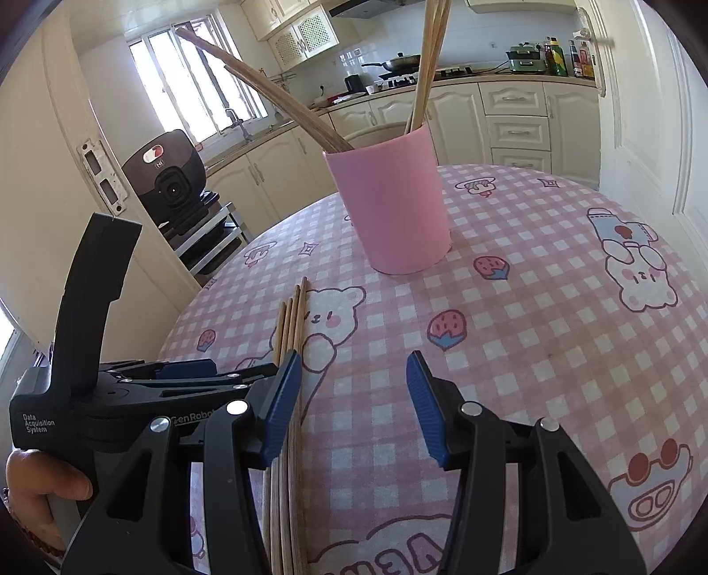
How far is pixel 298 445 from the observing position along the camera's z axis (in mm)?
140

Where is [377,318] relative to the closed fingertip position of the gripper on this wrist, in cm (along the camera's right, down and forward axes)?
(1.7, -1.4, 6.7)

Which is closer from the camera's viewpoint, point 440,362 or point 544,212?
point 440,362

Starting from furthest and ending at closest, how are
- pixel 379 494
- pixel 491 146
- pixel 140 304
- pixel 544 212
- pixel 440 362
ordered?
pixel 491 146
pixel 140 304
pixel 544 212
pixel 440 362
pixel 379 494

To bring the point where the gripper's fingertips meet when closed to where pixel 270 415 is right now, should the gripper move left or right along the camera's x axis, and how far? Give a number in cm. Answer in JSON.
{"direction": "left", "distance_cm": 2.7}

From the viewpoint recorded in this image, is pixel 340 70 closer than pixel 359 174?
No

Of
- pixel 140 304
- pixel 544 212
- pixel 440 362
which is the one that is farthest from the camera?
pixel 140 304

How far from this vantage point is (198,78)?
1.490m

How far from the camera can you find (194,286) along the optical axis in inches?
16.61

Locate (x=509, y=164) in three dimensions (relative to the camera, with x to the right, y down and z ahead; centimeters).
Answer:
(100.3, -79.2, 141.1)

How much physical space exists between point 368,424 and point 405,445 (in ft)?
0.081

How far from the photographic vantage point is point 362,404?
0.151m

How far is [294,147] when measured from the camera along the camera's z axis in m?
1.708

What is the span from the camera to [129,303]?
12.23 inches

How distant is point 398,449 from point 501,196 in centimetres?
26.7

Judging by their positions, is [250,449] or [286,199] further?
[286,199]

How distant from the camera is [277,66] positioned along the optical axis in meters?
1.904

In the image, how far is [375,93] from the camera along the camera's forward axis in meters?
1.596

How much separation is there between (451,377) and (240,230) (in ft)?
3.039

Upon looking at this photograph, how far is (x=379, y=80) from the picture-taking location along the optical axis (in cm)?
187.6

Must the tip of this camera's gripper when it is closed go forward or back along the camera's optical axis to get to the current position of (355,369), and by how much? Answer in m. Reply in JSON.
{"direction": "forward", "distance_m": 0.042}

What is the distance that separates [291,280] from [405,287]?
12.0 cm

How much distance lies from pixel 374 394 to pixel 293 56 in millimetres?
2811

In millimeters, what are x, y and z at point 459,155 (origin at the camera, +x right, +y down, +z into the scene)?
(722, -893, 1586)

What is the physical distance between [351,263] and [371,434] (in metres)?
0.161

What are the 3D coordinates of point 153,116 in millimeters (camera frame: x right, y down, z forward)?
(-1449, -1248, 1285)

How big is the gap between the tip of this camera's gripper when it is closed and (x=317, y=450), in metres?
0.061
